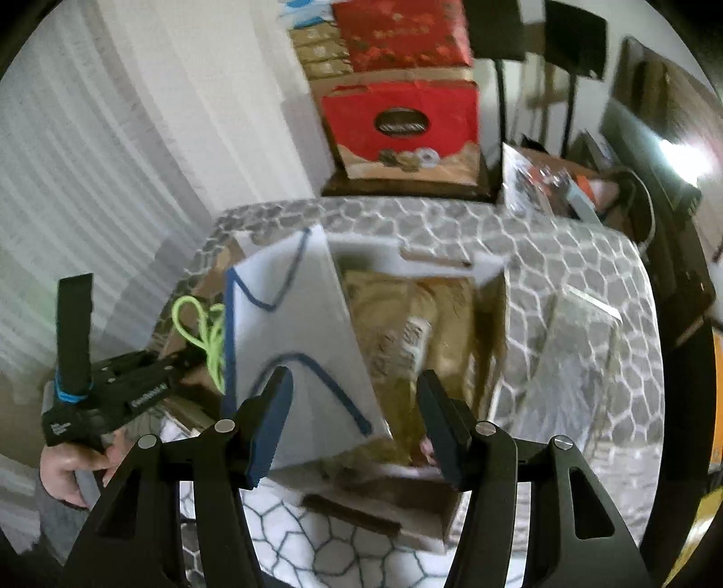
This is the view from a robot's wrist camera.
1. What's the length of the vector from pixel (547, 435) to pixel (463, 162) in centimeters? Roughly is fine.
56
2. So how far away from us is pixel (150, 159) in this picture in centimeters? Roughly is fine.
32
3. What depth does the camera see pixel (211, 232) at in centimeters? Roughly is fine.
39
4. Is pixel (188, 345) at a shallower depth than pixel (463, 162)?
yes
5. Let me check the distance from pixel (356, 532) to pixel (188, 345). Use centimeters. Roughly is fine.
21
